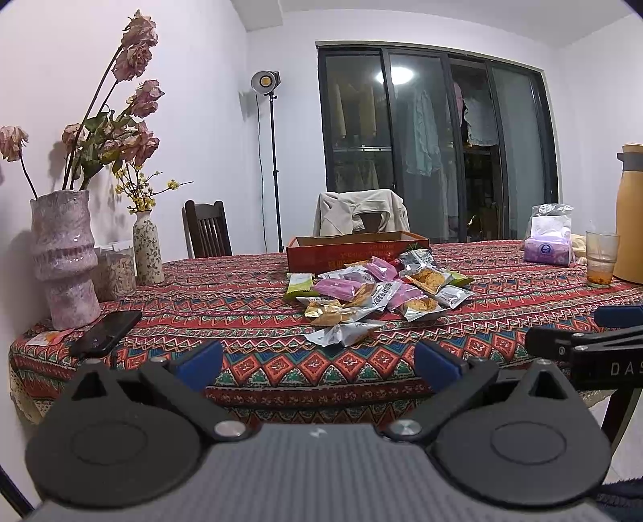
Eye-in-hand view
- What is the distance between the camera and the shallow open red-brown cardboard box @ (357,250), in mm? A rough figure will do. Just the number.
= 654
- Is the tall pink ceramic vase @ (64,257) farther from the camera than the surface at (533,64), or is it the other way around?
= surface at (533,64)
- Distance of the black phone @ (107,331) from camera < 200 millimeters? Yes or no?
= No.
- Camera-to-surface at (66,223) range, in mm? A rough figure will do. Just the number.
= 362
